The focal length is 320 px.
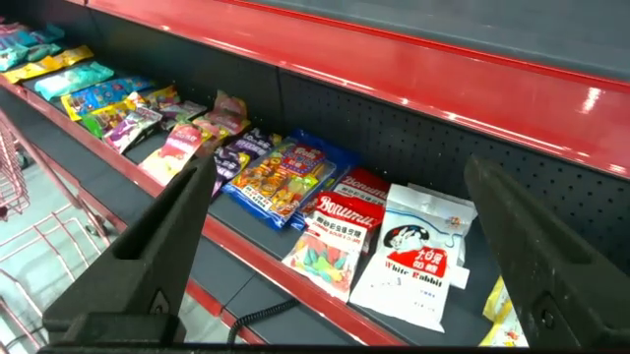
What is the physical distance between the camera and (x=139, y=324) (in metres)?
0.064

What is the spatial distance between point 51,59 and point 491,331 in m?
1.508

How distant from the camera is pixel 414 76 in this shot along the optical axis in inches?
7.84

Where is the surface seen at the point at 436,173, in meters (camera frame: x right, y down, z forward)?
(0.229, -0.008, 0.620)

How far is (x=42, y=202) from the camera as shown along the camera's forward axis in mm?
1365

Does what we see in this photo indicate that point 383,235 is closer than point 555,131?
No

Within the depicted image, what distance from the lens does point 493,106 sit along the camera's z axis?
0.179 metres

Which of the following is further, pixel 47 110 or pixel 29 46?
pixel 29 46

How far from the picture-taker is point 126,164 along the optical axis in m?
0.768

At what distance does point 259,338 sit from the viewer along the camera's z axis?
0.840 metres

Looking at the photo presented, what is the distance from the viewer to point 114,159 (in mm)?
794

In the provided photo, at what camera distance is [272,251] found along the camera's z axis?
1.886 ft

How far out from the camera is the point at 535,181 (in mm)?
523

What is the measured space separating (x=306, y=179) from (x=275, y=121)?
238 mm

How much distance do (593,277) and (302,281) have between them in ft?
1.619

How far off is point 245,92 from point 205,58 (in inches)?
5.73

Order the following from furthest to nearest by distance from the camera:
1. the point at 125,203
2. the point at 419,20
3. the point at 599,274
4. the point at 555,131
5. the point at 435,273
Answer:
the point at 125,203 > the point at 435,273 > the point at 419,20 > the point at 555,131 > the point at 599,274

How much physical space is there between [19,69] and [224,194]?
3.562 feet

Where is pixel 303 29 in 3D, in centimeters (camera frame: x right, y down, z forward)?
(-0.9, -10.6, 23.3)

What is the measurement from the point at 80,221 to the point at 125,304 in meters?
1.413

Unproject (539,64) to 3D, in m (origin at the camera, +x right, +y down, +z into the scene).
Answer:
(0.113, -0.057, 0.164)

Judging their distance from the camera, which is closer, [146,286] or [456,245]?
[146,286]

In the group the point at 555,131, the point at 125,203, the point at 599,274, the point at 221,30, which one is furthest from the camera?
the point at 125,203
